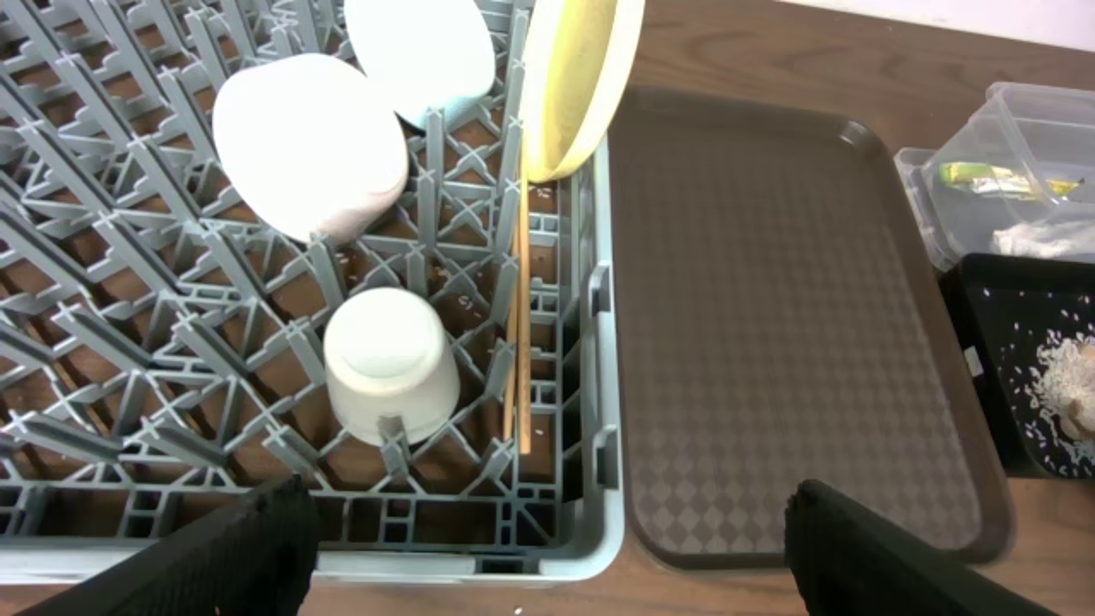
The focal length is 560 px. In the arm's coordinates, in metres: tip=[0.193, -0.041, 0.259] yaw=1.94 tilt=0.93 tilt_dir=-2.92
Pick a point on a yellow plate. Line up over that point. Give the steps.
Yellow plate: pixel (579, 33)
Spot straight below the gripper: (472, 553)
Offset right in the image ≈ 0.048 m
Offset up in the image ≈ 0.337 m
Image right, in the arm's axes = (cos(yaw), sin(yaw)) = (cos(1.94), sin(1.94)) = (-0.361, 0.933)
Image up, in the arm's axes = (-sin(yaw), cos(yaw)) = (-0.933, -0.361)
Move = offset right × image right + offset up × image up = 0.048 × (-0.361, 0.933) + 0.337 × (-0.933, -0.361) = (-0.332, -0.077) m
Target = tip + move = (0.193, -0.041) + (-0.332, -0.077) = (-0.139, -0.118) m
Length of the move = √((-0.332)² + (-0.077)²) = 0.341 m
Lined up before moving (within 0.02 m)? 0.341 ≥ 0.02, so no
